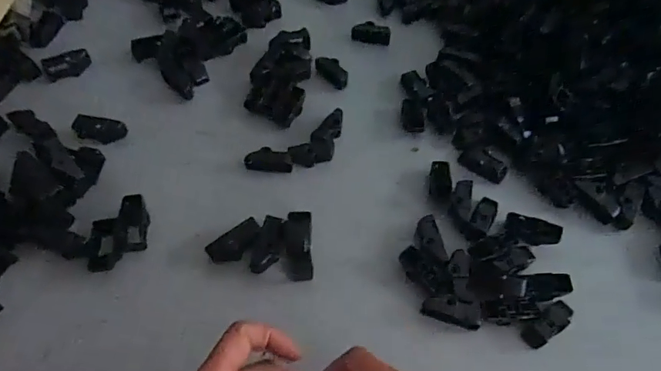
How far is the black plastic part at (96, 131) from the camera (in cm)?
46.8
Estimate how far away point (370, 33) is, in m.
0.543
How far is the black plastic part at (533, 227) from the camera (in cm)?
40.4
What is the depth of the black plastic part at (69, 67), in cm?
51.9
